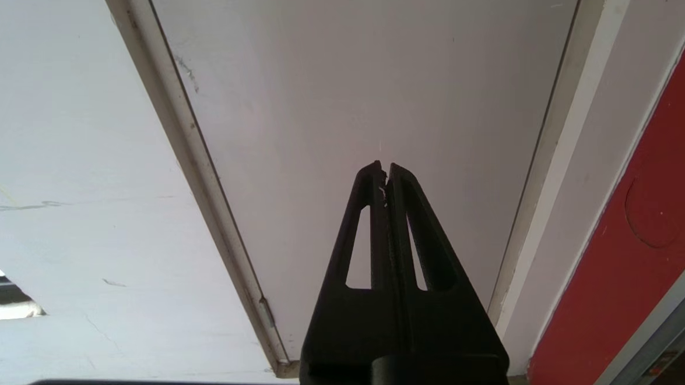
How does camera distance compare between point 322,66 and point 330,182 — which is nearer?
point 322,66

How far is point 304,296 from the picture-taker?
82.6 centimetres

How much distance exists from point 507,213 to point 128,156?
2.047 ft

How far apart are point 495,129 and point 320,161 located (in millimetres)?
268

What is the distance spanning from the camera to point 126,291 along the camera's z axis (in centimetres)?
75.4

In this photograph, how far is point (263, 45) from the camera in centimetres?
47.6

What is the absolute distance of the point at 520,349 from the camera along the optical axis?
36.67 inches

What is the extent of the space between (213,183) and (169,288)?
0.901 ft

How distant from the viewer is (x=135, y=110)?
50.1 cm

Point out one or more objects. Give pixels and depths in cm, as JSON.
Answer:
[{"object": "white door", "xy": [356, 95], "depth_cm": 52.1}]

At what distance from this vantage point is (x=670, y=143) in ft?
1.56

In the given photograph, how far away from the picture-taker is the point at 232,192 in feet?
2.07

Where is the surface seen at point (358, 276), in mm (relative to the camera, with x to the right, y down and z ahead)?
(33, 171, 777)

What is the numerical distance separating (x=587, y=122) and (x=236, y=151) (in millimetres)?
508

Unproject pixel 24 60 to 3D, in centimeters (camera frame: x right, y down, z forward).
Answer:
(-37.9, -15.7, 45.7)

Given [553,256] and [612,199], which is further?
[553,256]

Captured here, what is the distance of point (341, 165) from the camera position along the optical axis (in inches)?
23.53
